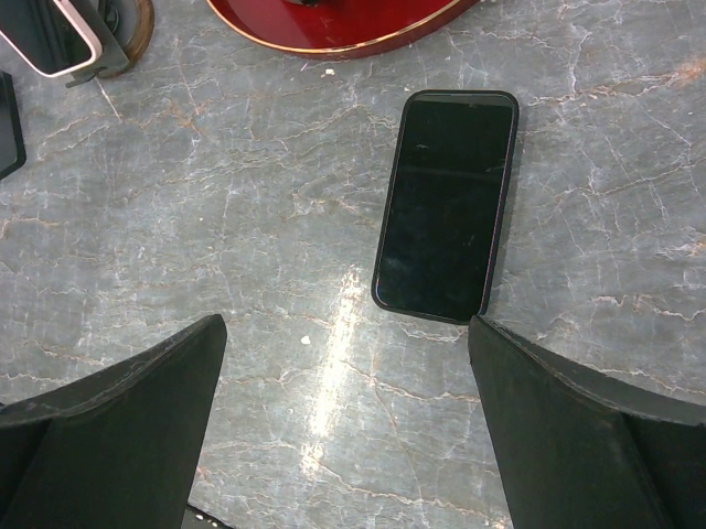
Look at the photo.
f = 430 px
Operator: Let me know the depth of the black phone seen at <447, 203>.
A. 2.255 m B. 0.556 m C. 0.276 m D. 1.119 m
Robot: C
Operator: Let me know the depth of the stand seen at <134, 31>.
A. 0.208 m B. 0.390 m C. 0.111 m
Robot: B
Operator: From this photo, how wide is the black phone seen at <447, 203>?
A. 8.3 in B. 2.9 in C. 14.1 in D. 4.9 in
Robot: B
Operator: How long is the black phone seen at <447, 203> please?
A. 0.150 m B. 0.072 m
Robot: A
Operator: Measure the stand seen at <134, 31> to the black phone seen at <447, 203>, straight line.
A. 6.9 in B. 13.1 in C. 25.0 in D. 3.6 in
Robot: B
